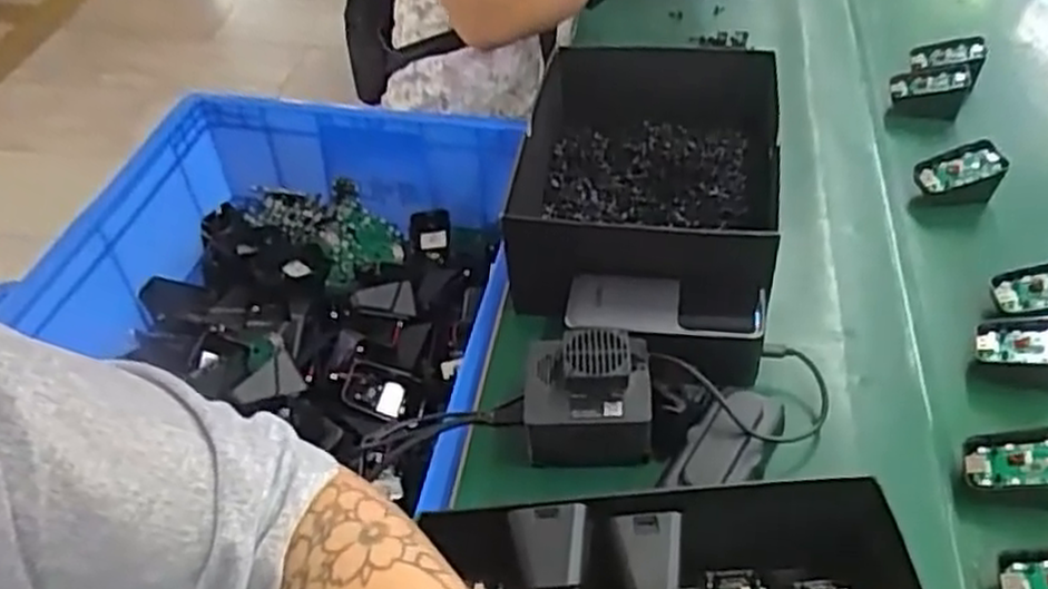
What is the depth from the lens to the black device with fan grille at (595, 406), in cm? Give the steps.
Edges: (587, 328), (587, 467)
Actual size across the line of sight: about 8.8 cm
Size in pixels = 467 - 328 = 139 px
Focal length: about 860 px
Depth = focal length * actual size / size in pixels = 860 * 8.8 / 139 = 54.4 cm
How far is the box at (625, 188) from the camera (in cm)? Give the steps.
Edges: (699, 47), (701, 331)
Actual size across the line of sight: about 22.2 cm
Size in pixels = sqrt((701 - 699)^2 + (331 - 47)^2) = 284 px
Depth = focal length * actual size / size in pixels = 860 * 22.2 / 284 = 67.2 cm
